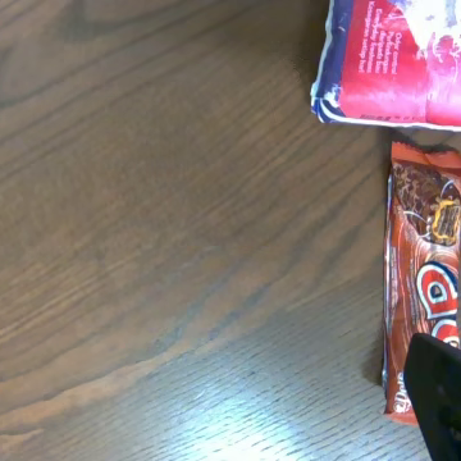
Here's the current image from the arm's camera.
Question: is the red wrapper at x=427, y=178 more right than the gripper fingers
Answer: Yes

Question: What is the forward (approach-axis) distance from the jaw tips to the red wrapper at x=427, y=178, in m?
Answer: 0.184 metres

